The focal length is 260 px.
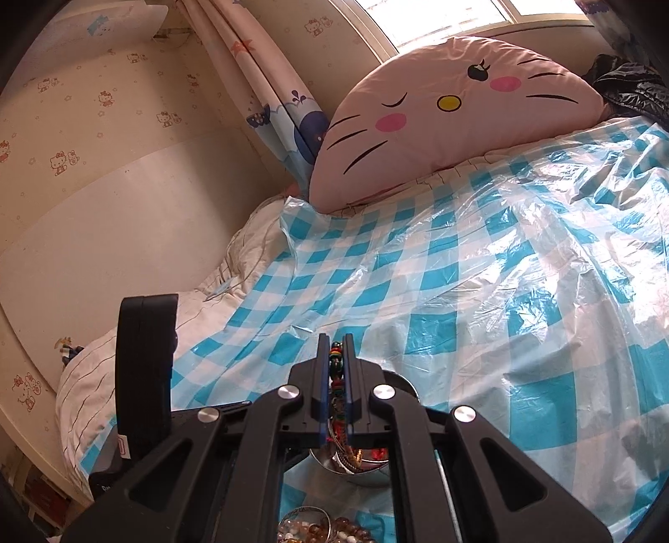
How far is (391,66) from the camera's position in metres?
0.610

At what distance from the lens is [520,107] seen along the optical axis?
43.4 centimetres

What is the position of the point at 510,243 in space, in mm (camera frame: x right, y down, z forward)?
(244, -51, 298)

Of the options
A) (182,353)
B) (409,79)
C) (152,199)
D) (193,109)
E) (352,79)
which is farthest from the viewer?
(193,109)

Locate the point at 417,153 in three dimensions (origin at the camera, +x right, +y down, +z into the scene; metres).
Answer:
(0.245, -0.380, 0.679)

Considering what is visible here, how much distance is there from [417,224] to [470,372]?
411 mm

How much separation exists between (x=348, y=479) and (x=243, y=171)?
1.240 metres

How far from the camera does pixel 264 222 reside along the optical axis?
2.717 ft

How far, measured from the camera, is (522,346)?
173 mm

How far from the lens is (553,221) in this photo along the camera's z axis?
0.810ft

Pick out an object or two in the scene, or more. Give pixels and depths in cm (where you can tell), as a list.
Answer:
- blue-and-white checked plastic sheet [480, 292]: 26.4 cm
- window [439, 16]
- patterned curtain [267, 87]: 75.2 cm

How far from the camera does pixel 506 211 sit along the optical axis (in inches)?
14.28

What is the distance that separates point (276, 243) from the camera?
2.367ft

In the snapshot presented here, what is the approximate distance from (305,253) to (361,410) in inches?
25.52

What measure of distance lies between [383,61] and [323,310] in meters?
1.001

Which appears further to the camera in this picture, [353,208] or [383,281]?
[353,208]

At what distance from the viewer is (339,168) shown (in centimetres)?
77.8

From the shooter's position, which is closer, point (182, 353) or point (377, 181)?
point (182, 353)
